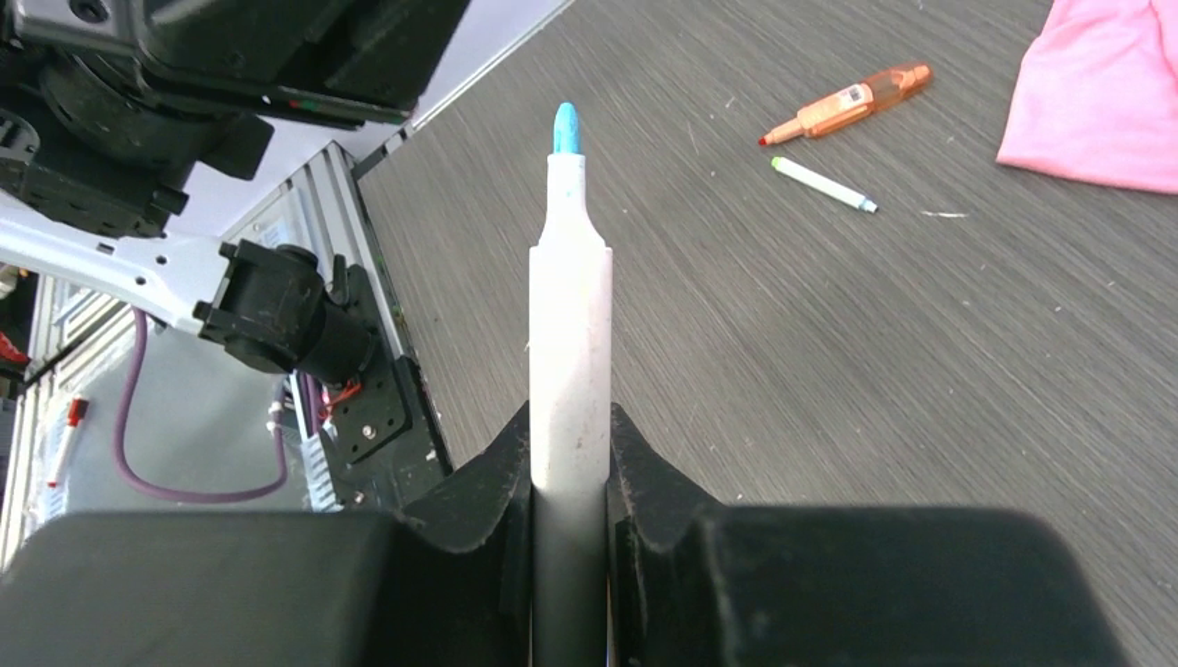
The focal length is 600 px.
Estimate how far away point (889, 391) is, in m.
0.34
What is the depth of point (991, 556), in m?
0.03
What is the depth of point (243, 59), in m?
0.11
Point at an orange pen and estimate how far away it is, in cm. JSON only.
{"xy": [885, 89], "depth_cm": 40.6}
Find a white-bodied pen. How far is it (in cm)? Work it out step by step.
Pixel: (807, 177)
Edges: (773, 161), (876, 209)
Apparent size = sqrt((876 - 773)^2 + (209 - 161)^2) = 114 px
Physical size: about 8.0 cm
Depth = focal length * physical size / apparent size = 600 * 8.0 / 114 = 42.1 cm
